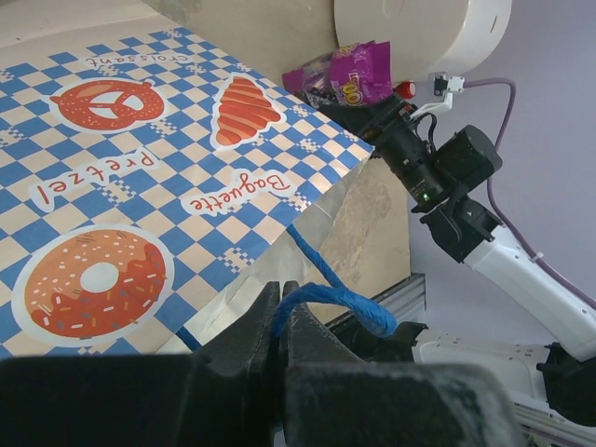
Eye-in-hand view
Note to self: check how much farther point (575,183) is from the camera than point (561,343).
0.221 metres
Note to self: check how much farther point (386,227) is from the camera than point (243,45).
0.294 metres
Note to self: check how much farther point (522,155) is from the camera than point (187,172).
0.539 metres
